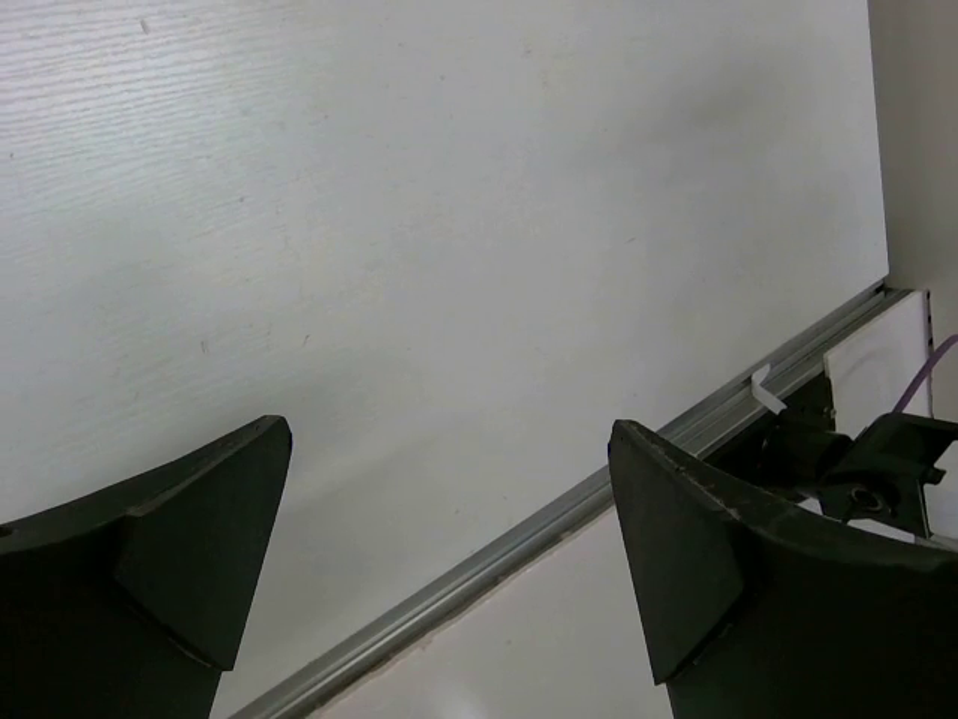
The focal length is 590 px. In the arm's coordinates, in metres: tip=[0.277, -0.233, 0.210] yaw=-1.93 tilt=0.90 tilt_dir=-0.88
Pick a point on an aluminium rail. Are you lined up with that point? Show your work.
Aluminium rail: pixel (599, 510)
Spot straight below the gripper: (268, 354)
Error right in the image ~ 0.245 m
Error up in the image ~ -0.139 m
Image right, in the arm's axes = (cos(yaw), sin(yaw)) = (cos(-1.93), sin(-1.93)) = (-0.352, -0.936)
Image up, in the arm's axes = (-sin(yaw), cos(yaw)) = (0.936, -0.352)
Move = error right * image right + error up * image up = 0.245 * (-0.352, -0.936) + (-0.139) * (0.936, -0.352) = (-0.216, -0.180) m
New position = tip + move = (0.277, -0.233) + (-0.216, -0.180) = (0.061, -0.413) m
Length of the move = sqrt((-0.216)**2 + (-0.180)**2) = 0.281 m
Lined up (within 0.02 m)? 0.281 >= 0.02, so no
